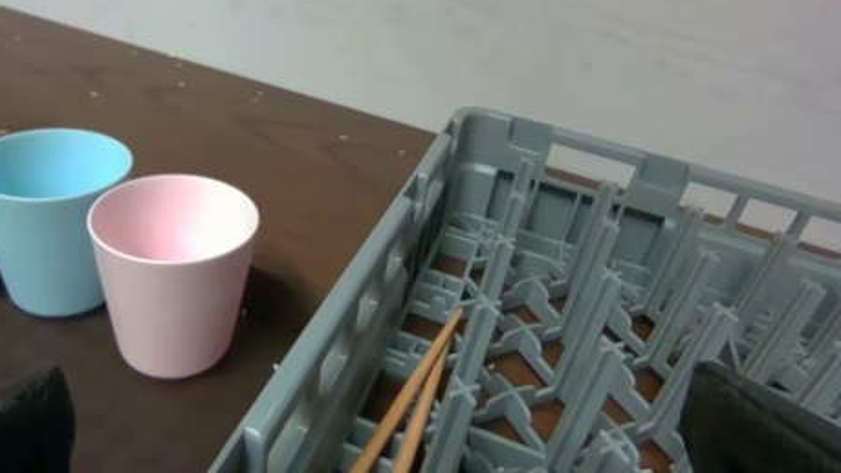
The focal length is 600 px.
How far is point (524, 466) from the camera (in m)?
0.28
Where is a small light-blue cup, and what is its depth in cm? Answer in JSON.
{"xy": [39, 173], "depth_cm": 32.8}
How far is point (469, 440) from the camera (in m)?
0.29
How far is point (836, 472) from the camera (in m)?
0.06
